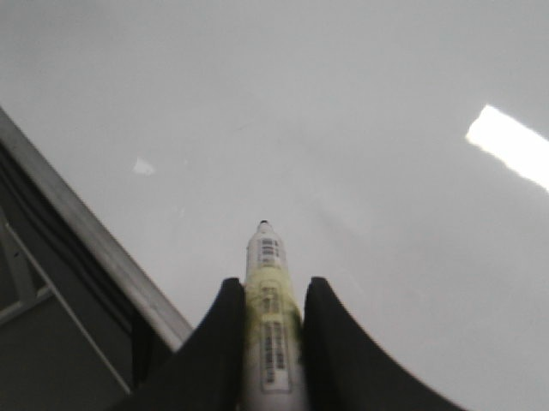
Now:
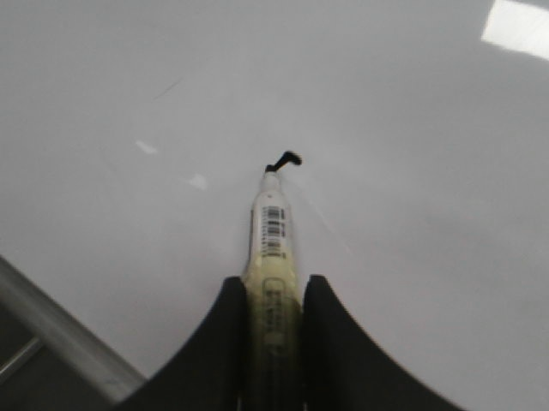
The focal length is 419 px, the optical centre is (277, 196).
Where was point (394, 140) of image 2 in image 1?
[366, 195]
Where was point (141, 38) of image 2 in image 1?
[230, 100]
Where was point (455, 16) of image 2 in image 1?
[411, 137]
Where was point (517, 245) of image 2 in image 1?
[418, 265]
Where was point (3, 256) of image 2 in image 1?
[95, 212]
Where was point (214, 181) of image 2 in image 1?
[255, 194]
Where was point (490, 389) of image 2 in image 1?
[389, 341]
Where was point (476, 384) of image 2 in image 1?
[382, 337]
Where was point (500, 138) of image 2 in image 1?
[421, 206]
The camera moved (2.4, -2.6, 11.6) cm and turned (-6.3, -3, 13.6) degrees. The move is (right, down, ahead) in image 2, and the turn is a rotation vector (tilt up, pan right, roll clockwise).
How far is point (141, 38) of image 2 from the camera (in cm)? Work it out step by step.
Same point in image 1: (230, 100)
Lens distortion: small
With the camera's turn undone = (230, 100) rotated by (6.3, 3, -13.6) degrees = (224, 63)
Shift in x = 224 - 141 = 83 px
Pixels from centre = 224 - 277 = -53 px
Depth = (focal length · move right - pixels from centre · move ahead) / shift = (419 · 2.4 - (-53) · 11.6) / 83 = (1005.6 - (-614.8)) / 83 = 1620.4 / 83 = 19.5 cm
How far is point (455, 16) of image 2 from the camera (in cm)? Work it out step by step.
Same point in image 1: (411, 137)
Lens distortion: small
With the camera's turn undone = (411, 137) rotated by (6.3, 3, -13.6) degrees = (415, 54)
Shift in x = 415 - 455 = -40 px
Pixels from centre = 415 - 277 = 138 px
Depth = (focal length · move right - pixels from centre · move ahead) / shift = (419 · 2.4 - 138 · 11.6) / (-40) = (1005.6 - 1600.8) / (-40) = -595.2 / (-40) = 14.9 cm
